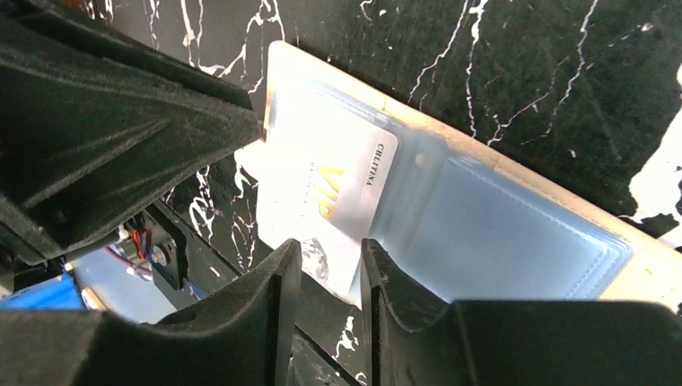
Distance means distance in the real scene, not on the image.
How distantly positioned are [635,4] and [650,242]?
6.0 centimetres

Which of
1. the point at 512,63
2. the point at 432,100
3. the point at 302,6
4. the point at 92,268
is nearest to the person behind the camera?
the point at 512,63

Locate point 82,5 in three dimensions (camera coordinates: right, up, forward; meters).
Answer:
(-0.177, 0.128, 0.270)

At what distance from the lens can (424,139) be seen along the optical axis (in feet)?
0.436

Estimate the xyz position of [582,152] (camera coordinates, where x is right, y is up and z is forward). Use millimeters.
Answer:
(67, 11, 106)

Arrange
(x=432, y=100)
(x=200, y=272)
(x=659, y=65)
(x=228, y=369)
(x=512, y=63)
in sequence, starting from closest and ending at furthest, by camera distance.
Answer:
(x=228, y=369) < (x=659, y=65) < (x=512, y=63) < (x=432, y=100) < (x=200, y=272)

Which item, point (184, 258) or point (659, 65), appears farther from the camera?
point (184, 258)

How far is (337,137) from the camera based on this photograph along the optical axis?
154 millimetres

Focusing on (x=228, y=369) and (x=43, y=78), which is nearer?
(x=228, y=369)

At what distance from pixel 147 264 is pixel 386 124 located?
339 millimetres

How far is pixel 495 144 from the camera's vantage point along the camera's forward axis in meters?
0.121

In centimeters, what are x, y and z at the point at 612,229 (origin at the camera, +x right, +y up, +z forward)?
(7.5, -1.0, 10.5)

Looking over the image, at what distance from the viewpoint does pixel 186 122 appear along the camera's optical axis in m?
0.134

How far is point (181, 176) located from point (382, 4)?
0.092m

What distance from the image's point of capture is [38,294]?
62.9 centimetres

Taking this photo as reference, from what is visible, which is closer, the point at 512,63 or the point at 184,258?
the point at 512,63

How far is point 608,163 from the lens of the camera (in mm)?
103

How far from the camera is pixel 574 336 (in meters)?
0.031

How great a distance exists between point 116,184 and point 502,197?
128 millimetres

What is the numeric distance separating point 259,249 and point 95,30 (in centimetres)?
14.6

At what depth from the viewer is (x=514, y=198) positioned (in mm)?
118

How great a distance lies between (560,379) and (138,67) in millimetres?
142

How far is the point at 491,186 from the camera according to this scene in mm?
122
